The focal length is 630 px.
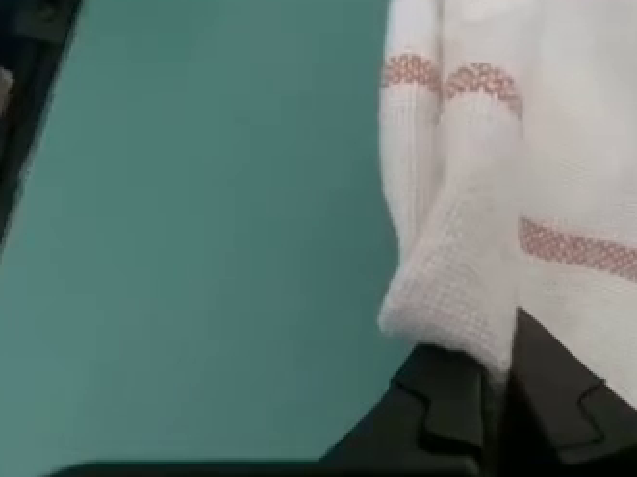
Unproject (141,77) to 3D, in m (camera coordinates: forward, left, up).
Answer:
(0.226, 0.060, 0.056)

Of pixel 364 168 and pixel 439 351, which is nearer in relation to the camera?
pixel 439 351

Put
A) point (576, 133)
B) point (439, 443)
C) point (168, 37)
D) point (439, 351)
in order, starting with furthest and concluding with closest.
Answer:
point (168, 37)
point (576, 133)
point (439, 351)
point (439, 443)

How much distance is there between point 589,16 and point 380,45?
0.201 feet

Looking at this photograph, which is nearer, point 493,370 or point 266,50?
point 493,370

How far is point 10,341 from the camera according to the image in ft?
0.758

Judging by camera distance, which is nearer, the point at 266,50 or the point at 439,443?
the point at 439,443

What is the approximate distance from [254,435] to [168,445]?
0.030 m

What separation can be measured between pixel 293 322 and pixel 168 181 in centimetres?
6.5

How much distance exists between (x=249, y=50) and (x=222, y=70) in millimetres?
11

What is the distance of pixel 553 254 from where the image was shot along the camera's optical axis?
5.87 inches

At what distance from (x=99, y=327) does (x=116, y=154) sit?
0.058m

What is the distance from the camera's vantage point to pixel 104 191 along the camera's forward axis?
22.4 cm

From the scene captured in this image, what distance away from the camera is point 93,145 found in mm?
230

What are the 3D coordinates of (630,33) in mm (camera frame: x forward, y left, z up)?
(154, -82, 54)

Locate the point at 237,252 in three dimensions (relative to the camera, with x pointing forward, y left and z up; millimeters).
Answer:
(197, 24, -4)

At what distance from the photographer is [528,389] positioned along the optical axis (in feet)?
0.232

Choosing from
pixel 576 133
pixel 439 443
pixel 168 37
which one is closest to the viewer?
pixel 439 443

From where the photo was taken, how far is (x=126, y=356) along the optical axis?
0.686 ft

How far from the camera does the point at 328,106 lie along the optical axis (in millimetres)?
192

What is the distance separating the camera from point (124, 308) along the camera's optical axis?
0.212 meters

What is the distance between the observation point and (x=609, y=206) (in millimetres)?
147
